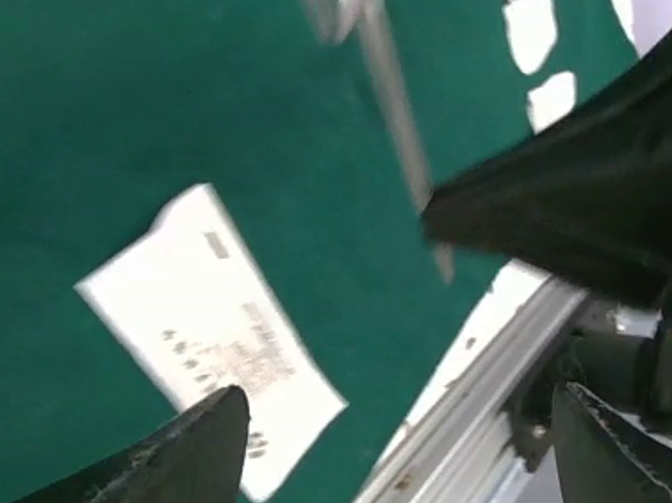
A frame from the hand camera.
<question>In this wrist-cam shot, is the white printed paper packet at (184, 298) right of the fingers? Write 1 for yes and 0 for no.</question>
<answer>0</answer>
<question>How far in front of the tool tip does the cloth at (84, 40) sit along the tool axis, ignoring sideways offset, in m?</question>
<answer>0.125m.</answer>
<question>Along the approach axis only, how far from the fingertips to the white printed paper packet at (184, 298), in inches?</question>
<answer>3.4in.</answer>
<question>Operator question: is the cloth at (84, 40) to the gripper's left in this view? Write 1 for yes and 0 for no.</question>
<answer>1</answer>
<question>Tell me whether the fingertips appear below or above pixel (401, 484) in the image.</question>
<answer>Above.</answer>
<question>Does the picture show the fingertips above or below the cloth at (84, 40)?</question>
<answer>Below.</answer>
